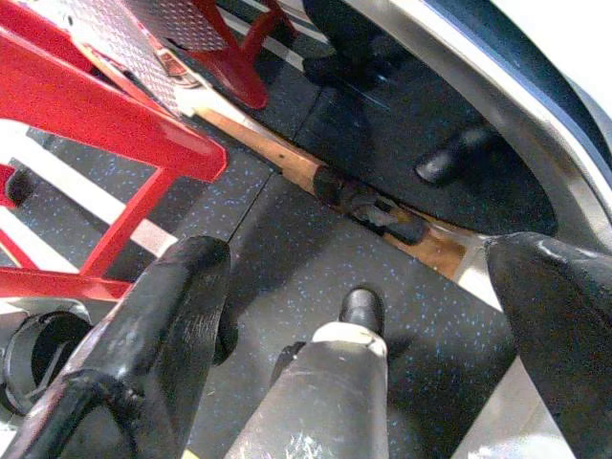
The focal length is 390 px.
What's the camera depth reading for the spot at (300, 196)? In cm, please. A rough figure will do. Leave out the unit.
65
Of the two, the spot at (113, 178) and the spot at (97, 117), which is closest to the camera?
spot at (97, 117)
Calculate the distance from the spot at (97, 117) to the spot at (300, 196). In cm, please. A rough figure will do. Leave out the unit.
33
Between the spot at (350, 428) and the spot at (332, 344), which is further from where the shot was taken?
spot at (332, 344)
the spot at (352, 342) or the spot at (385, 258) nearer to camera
spot at (352, 342)
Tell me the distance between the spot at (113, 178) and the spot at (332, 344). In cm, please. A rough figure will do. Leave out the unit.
60
